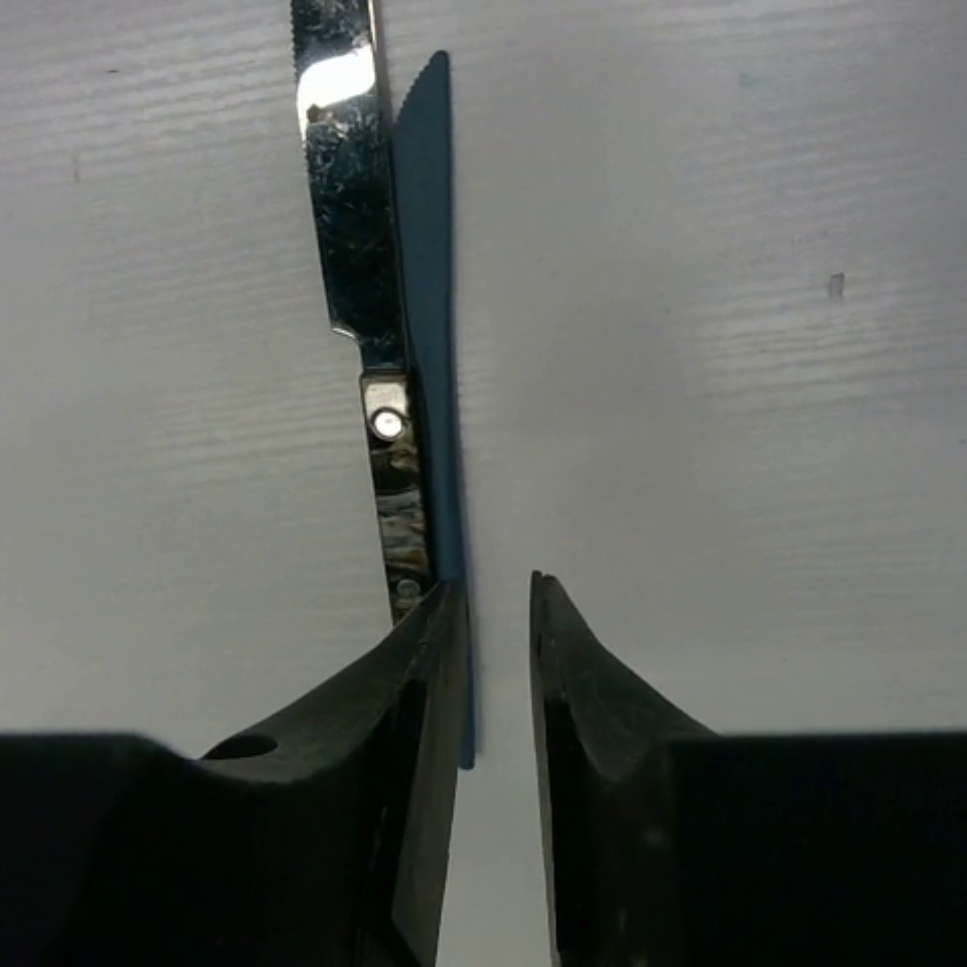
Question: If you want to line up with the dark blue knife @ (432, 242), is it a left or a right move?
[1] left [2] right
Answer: 1

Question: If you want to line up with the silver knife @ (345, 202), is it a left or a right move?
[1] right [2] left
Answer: 2

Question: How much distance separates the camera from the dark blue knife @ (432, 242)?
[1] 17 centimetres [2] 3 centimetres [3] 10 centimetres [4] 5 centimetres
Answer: 1

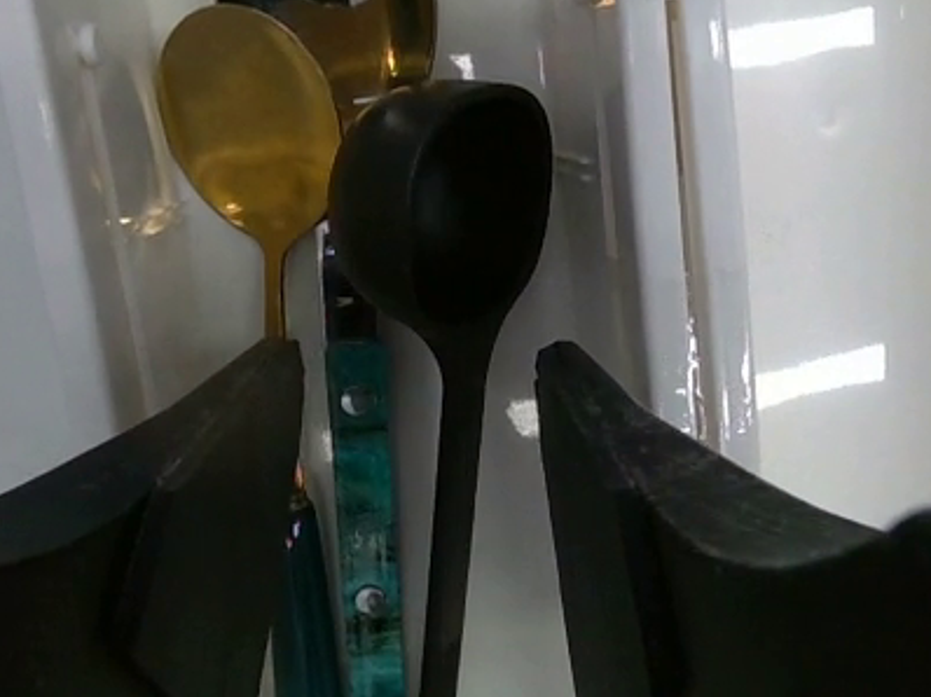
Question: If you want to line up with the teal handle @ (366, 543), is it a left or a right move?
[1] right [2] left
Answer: 2

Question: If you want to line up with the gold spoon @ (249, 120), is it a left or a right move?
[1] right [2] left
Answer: 2

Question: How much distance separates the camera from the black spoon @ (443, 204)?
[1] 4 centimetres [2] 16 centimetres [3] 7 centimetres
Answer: 2

